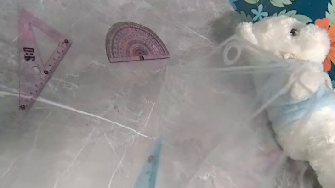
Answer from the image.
Q: I'm wondering whether the protractor at pixel x=136, y=44 is less wide than 4cm. Return a boolean.
A: False
Q: How far does the protractor at pixel x=136, y=44 lie from the point of view of this shot? (Unit: centimetres) A rough figure will do.
A: 42cm
